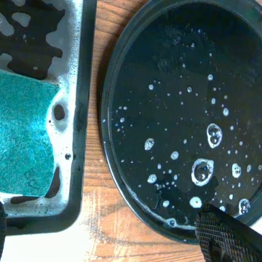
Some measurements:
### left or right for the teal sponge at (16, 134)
The side of the gripper that the teal sponge at (16, 134) is on is the left.

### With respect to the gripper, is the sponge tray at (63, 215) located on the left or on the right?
To bring the tool in line with the sponge tray at (63, 215), nudge it left.

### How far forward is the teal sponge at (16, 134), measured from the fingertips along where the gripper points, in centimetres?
The approach-axis offset between the TCP and the teal sponge at (16, 134) is 13.2 cm.

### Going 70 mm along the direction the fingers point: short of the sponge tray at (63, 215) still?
Yep.

